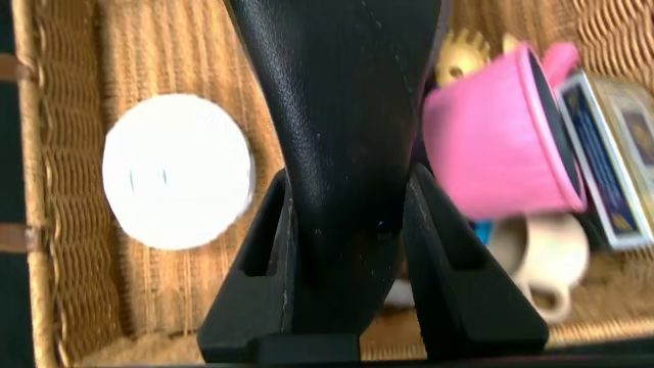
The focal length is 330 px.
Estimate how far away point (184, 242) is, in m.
0.221
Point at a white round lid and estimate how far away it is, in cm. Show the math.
Pixel: (176, 171)
Edge pixels: (178, 94), (178, 249)
Apparent size = 249 - 94 = 155 px
Physical size ≈ 10.5 cm
Distance = focal length × physical size / apparent size = 330 × 10.5 / 155 = 22.4 cm
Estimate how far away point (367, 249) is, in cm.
11.1
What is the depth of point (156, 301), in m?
0.250
